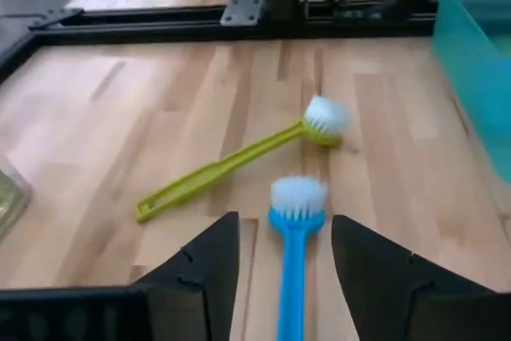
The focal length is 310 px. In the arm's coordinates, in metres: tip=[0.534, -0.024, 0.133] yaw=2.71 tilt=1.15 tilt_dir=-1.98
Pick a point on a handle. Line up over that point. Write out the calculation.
Handle: at (290, 278)
Going straight down, the gripper lands at: (288, 326)
Offset right in the image ≈ 0.003 m
Offset up in the image ≈ 0.028 m
Image right, in the arm's axes = (cos(yaw), sin(yaw)) = (cos(2.71), sin(2.71)) = (-0.908, 0.418)
Image up, in the arm's axes = (-sin(yaw), cos(yaw)) = (-0.418, -0.908)
Move = offset right × image right + offset up × image up = 0.003 × (-0.908, 0.418) + 0.028 × (-0.418, -0.908) = (-0.014, -0.024) m
New position = tip + move = (0.534, -0.024) + (-0.014, -0.024) = (0.520, -0.048) m
Length of the move = √((-0.014)² + (-0.024)²) = 0.028 m
Lined up before moving (within 0.02 m)? 0.028 ≥ 0.02, so no
